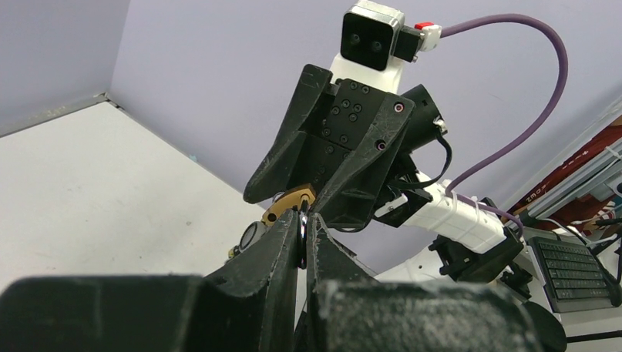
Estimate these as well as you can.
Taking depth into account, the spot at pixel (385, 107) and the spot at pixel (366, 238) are 72.0 centimetres apart.
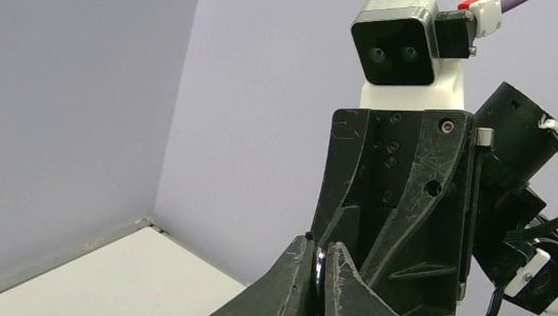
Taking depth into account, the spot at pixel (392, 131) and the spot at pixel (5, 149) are 66.9 centimetres apart.
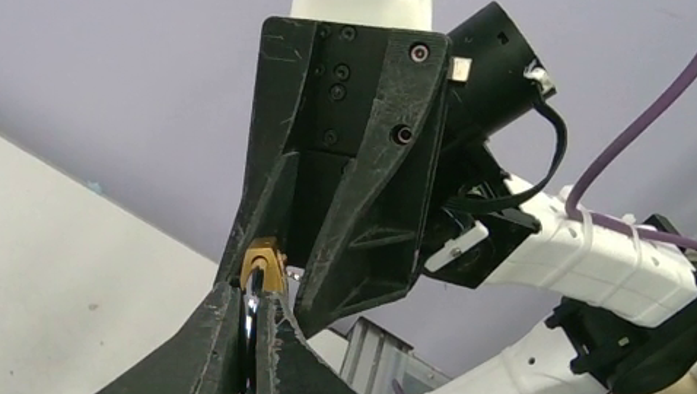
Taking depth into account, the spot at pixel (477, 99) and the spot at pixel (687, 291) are 26.3 centimetres apart.
